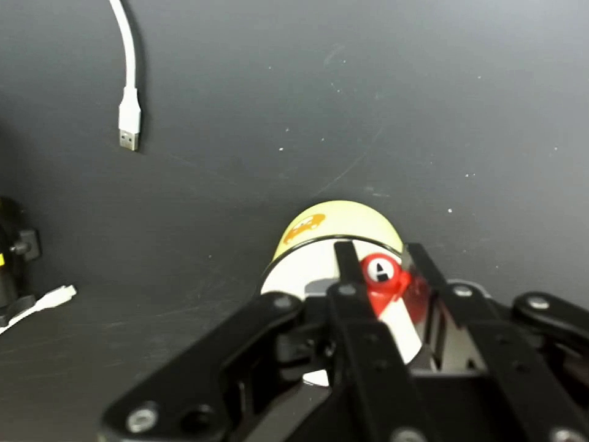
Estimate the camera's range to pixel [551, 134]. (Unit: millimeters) Close to 287 millimeters.
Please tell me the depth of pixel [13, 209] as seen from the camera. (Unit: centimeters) 33.7 centimeters, roughly.
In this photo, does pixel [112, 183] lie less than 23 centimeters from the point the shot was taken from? no
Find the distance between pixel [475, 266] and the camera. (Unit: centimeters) It's 32.2 centimeters away.
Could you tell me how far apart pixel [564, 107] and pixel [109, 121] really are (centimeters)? 29.6 centimeters
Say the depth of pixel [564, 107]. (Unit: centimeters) About 28.1 centimeters.
